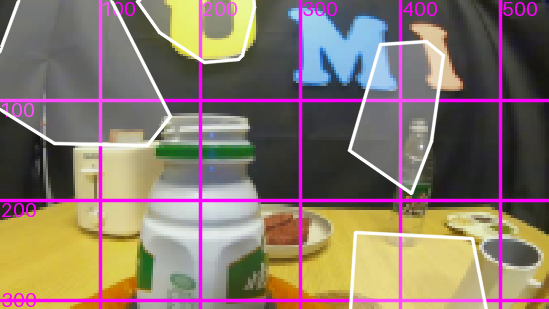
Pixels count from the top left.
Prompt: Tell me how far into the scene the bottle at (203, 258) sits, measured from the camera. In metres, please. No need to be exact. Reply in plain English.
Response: About 0.08 metres from the camera.

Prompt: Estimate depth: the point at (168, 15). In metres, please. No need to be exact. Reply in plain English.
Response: 0.75 metres.

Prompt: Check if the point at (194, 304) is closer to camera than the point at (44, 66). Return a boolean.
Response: true

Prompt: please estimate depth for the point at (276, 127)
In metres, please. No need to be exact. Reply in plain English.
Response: Roughly 0.78 metres from the viewpoint.

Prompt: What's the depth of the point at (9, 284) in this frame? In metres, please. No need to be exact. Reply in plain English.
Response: Maybe 0.14 metres.

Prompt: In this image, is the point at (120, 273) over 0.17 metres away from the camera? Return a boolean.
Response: true

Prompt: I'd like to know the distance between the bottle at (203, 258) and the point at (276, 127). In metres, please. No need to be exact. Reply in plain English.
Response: That's roughly 0.71 metres.

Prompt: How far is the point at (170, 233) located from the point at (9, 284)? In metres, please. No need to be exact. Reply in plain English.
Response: That's roughly 0.26 metres.

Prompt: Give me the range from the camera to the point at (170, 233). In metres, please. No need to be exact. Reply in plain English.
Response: Approximately 0.08 metres.

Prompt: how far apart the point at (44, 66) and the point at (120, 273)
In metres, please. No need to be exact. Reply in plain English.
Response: Around 0.83 metres, point to point.

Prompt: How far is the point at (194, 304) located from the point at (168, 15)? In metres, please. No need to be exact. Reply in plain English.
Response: It comes to 0.94 metres.

